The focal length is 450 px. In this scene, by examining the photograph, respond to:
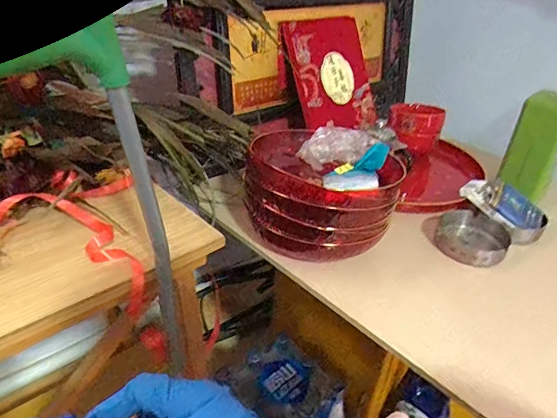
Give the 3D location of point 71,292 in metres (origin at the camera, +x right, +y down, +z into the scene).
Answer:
(-0.201, 0.081, 0.439)

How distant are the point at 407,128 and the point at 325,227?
0.40 meters

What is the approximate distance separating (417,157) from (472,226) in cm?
24.1

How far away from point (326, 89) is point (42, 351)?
736mm

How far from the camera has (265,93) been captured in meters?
0.79

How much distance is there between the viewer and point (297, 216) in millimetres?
544

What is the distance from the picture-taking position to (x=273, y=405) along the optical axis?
0.73 metres

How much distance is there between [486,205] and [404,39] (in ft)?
1.66

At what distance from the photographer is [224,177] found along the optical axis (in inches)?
29.25

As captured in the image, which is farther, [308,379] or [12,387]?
[12,387]

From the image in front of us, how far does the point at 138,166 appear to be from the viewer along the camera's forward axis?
38.9 centimetres

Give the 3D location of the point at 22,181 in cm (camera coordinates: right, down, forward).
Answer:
(-31.6, -3.4, 55.9)

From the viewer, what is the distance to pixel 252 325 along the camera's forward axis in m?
1.14

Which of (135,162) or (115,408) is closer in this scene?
(115,408)

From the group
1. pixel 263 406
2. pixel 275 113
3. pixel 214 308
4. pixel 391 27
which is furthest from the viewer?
pixel 214 308

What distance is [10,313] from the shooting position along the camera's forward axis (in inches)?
16.33

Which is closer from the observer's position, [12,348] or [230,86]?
[12,348]

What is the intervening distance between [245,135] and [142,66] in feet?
0.98

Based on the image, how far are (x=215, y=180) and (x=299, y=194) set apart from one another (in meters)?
0.25

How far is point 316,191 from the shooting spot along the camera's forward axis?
0.52 metres

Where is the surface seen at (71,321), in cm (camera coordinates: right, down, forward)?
(-19.8, 10.8, 43.3)

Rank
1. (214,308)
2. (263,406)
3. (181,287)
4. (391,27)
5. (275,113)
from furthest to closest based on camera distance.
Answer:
1. (214,308)
2. (391,27)
3. (275,113)
4. (263,406)
5. (181,287)

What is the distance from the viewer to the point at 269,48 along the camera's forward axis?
757 mm
